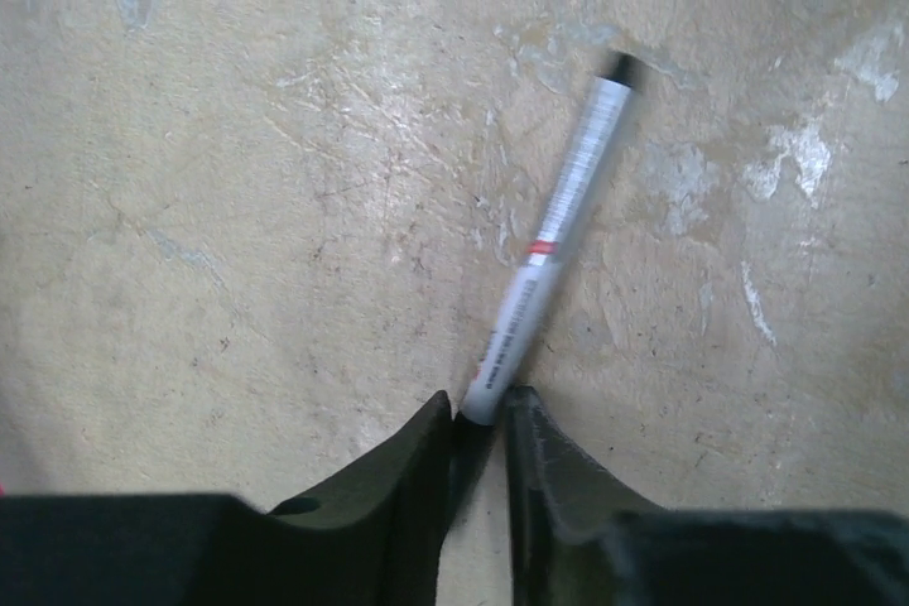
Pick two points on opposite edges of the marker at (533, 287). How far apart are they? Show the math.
True span ≈ 1.1 cm
Edges: (514, 279), (551, 295)
Span in the image = √((551 − 514)² + (295 − 279)²) = 40 px
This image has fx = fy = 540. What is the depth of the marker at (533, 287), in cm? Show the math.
Distance from the camera = focal length × true span ÷ span in the image = 540 × 1.1 ÷ 40 = 14.8 cm
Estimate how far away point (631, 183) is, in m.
0.140
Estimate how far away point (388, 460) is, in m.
0.093
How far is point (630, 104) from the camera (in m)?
0.138
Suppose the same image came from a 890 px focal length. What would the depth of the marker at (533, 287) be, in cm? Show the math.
Distance from the camera = focal length × true span ÷ span in the image = 890 × 1.1 ÷ 40 = 24.5 cm
